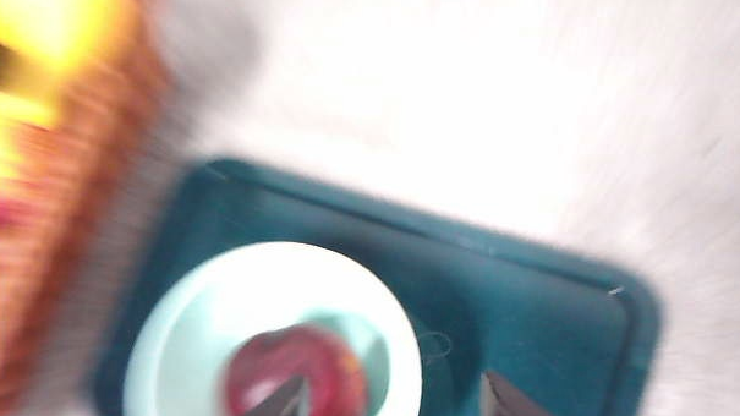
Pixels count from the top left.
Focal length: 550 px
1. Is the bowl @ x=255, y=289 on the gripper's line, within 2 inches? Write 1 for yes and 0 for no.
0
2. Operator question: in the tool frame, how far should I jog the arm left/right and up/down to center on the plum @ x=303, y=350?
The alignment correction needed for the plum @ x=303, y=350 in the gripper's frame is 3.7 centimeters to the left and 4.5 centimeters down.
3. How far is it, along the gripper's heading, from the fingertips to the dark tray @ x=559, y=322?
12.9 centimeters.
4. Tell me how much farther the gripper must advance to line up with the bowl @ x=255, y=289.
13.4 centimeters forward.
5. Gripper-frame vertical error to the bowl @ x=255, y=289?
The gripper's vertical error to the bowl @ x=255, y=289, expressed in its own frame, is 3.5 centimeters down.
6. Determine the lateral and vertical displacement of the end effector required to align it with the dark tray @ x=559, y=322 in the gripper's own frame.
It's 7.9 centimeters to the right and 5.0 centimeters down.
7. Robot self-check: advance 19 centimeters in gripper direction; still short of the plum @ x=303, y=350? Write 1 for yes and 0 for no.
0
